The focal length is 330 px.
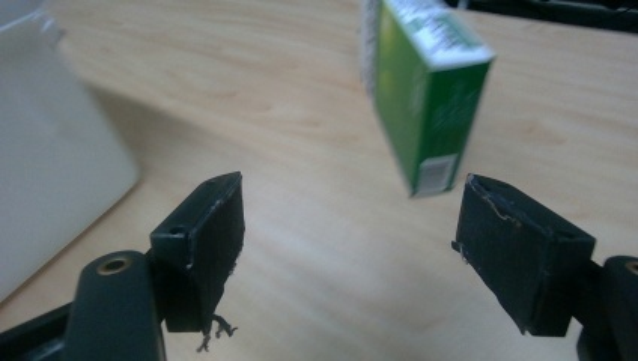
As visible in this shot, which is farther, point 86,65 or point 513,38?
point 86,65

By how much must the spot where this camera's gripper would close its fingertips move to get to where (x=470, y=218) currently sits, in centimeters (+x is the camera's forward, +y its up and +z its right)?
(-2.0, -0.4, 3.4)

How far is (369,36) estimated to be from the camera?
0.23 m

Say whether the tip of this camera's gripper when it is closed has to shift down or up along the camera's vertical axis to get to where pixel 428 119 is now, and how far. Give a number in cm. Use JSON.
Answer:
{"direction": "up", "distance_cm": 3.6}

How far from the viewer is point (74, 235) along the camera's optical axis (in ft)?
0.65

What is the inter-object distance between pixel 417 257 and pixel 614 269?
4.84 inches

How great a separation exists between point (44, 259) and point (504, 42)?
411 millimetres

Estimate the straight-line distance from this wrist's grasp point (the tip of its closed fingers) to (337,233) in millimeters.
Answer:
87

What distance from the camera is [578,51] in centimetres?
30.1

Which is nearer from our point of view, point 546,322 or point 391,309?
point 546,322

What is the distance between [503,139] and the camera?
23.6 centimetres

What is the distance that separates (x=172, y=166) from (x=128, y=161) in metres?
0.03

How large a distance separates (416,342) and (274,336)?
68 millimetres

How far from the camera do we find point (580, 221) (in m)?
0.19

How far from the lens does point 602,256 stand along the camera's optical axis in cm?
17.3

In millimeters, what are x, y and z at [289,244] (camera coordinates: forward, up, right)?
(193, -38, -17)

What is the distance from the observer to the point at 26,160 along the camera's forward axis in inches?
6.29

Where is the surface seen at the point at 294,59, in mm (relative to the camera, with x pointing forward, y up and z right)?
(332, 123, -25)

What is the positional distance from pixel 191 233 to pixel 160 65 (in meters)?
0.34

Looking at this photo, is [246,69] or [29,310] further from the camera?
[246,69]

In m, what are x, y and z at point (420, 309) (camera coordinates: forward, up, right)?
(0.163, -0.065, 0.051)

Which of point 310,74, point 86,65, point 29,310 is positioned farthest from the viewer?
point 86,65

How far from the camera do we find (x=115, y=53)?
37.2 cm

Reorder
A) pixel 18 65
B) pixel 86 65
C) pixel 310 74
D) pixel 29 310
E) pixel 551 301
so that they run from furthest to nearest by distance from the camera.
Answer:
pixel 86 65, pixel 310 74, pixel 29 310, pixel 18 65, pixel 551 301

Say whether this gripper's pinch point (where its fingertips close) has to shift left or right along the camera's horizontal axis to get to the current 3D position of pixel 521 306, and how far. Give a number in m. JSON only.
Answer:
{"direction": "right", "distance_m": 0.037}

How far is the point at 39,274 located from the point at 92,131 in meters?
0.09

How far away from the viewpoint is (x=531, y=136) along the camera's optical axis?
0.773 ft
